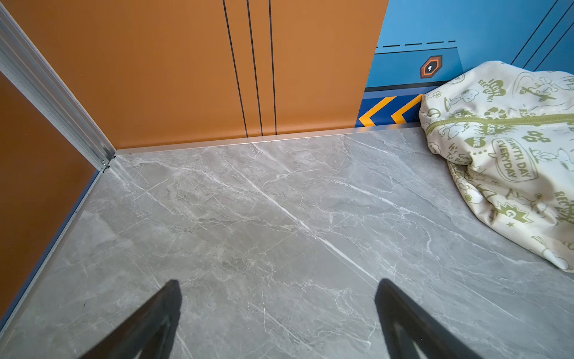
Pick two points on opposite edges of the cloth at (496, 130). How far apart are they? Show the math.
Actual size ≈ 30.7 cm
Opposite edges: (496, 61), (496, 231)
Size in the image = 231 − 61 = 170 px
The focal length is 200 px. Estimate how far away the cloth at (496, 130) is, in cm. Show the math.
Distance from the camera = focal length × actual size ÷ size in the image = 200 × 30.7 ÷ 170 = 36.1 cm
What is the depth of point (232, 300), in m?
0.262
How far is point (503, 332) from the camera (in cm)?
23.2
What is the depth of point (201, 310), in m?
0.256
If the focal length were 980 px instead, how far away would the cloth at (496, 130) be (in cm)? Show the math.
Distance from the camera = focal length × actual size ÷ size in the image = 980 × 30.7 ÷ 170 = 177.0 cm
